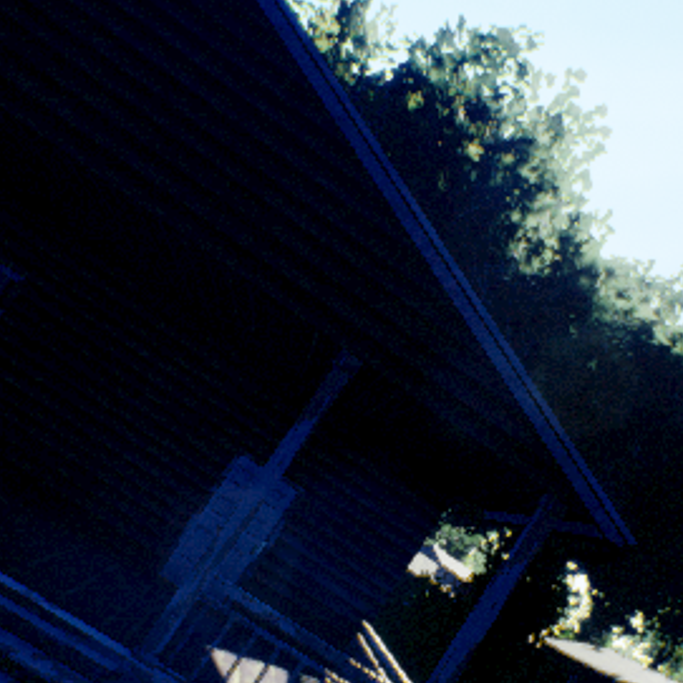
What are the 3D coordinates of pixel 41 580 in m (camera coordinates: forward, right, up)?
(8.17, -2.96, -2.43)

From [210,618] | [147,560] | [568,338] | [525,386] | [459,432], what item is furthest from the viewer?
[568,338]

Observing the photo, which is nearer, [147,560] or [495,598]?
[495,598]

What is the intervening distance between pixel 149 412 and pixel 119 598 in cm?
369

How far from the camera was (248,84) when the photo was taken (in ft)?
26.9

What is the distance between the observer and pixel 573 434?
4369cm

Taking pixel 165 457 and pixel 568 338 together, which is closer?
pixel 165 457

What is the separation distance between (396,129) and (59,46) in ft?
115

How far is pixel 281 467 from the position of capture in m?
7.59

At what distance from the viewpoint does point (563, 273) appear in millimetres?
40660

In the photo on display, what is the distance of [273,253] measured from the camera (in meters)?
7.93

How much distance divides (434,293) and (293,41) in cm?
255

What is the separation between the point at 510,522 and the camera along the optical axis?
10.3m

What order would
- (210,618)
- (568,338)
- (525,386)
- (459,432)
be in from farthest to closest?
(568,338) > (210,618) > (459,432) > (525,386)

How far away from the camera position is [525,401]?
7366mm

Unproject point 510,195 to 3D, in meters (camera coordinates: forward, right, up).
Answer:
(46.84, 9.84, 8.09)

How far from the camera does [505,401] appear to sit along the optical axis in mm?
7882

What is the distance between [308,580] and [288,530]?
84cm

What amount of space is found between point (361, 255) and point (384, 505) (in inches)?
224

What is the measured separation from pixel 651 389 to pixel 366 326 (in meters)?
37.5

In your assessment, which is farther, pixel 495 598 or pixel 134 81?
pixel 134 81

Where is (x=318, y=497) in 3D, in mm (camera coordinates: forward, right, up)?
(12474, -315, -2477)

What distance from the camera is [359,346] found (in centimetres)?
785
